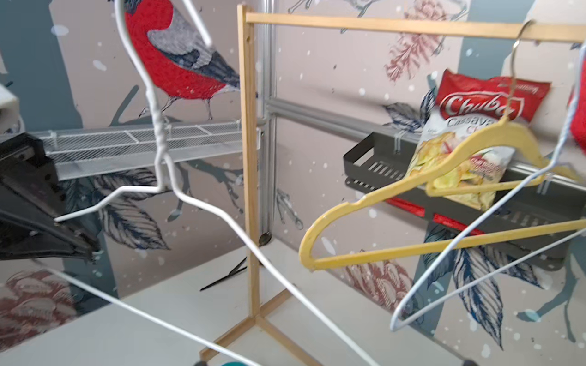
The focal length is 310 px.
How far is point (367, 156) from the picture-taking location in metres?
0.705

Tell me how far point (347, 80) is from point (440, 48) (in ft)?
0.773

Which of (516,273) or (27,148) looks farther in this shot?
(516,273)

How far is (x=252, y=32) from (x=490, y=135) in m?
0.395

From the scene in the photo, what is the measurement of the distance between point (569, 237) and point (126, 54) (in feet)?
2.811

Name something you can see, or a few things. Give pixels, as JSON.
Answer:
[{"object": "white hanger", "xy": [159, 136]}]

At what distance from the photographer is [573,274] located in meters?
0.503

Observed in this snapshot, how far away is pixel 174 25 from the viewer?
76.9cm

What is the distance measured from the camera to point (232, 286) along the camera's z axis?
0.836 metres

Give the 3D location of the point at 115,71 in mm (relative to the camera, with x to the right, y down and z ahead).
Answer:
(-366, -215, 719)

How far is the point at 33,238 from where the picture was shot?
0.281 metres

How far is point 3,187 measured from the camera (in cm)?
25.6

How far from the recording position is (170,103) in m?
0.812

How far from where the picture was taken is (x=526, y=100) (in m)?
0.478

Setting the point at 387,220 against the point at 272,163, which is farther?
the point at 272,163

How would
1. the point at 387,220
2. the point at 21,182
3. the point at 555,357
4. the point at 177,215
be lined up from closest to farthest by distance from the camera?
the point at 21,182 → the point at 555,357 → the point at 387,220 → the point at 177,215

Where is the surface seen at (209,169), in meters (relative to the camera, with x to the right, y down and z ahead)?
(-0.231, -0.034, 0.936)

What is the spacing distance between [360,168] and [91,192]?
0.597m
